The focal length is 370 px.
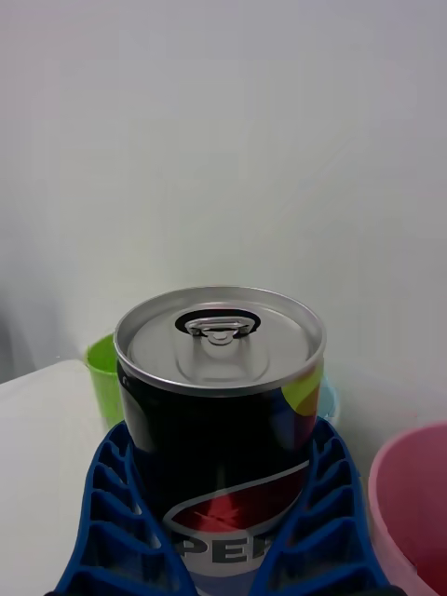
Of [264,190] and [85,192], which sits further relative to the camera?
[85,192]

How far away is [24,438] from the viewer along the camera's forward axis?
0.674 m

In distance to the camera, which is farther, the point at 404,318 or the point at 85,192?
the point at 85,192

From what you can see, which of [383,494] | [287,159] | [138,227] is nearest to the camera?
[383,494]

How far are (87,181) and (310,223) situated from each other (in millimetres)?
475

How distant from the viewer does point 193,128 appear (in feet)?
1.466

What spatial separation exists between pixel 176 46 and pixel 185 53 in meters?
0.019

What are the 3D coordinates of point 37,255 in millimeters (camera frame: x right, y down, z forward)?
(-468, -116, 937)

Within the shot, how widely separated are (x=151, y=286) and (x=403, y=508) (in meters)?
0.459

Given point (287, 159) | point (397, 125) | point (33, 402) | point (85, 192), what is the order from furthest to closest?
point (33, 402) → point (85, 192) → point (287, 159) → point (397, 125)

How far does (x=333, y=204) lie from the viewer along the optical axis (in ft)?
1.116

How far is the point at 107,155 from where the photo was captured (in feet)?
1.962

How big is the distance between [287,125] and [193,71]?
0.493 ft

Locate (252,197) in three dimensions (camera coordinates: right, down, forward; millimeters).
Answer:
(37, -115, 408)

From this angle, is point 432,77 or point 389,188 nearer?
point 432,77

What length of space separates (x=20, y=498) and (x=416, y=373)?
0.557 meters

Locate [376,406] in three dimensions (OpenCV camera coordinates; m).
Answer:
(0.158, 0.106, 0.366)

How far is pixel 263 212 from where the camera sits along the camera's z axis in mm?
404

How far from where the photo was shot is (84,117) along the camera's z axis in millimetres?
613

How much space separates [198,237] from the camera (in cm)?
49.1

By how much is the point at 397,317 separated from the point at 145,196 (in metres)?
0.394

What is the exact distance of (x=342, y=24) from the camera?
0.293 meters

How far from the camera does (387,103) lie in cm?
28.4
